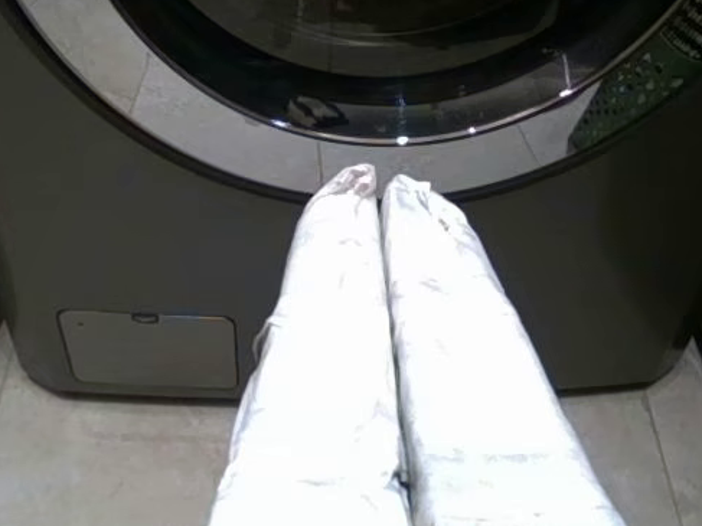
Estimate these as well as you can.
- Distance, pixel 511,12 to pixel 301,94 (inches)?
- approx. 6.2 in
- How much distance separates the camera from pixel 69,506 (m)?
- approx. 0.898 m
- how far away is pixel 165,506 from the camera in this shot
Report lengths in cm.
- approx. 90.4 cm
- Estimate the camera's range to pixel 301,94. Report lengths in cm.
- approx. 69.6 cm
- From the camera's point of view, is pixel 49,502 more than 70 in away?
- nope
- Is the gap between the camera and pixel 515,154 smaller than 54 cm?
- nope
